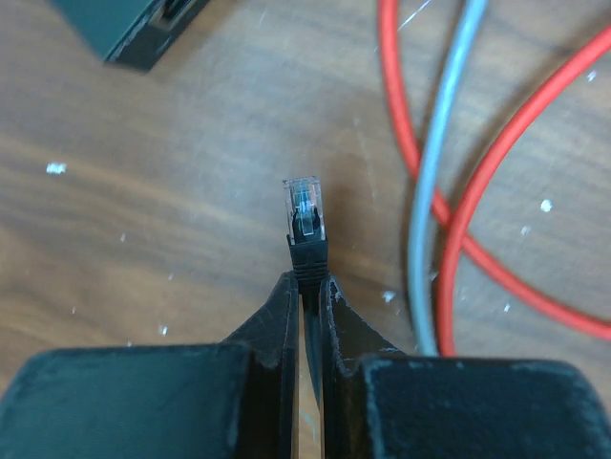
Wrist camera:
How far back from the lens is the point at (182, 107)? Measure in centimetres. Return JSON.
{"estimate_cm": 14.6}

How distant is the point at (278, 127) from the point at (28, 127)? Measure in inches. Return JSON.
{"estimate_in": 4.3}

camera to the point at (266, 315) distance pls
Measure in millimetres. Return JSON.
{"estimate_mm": 101}

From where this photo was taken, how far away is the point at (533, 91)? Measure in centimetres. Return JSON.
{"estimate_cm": 12.6}

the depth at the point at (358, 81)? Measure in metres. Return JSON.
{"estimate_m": 0.134}

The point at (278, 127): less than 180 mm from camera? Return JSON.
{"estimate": true}

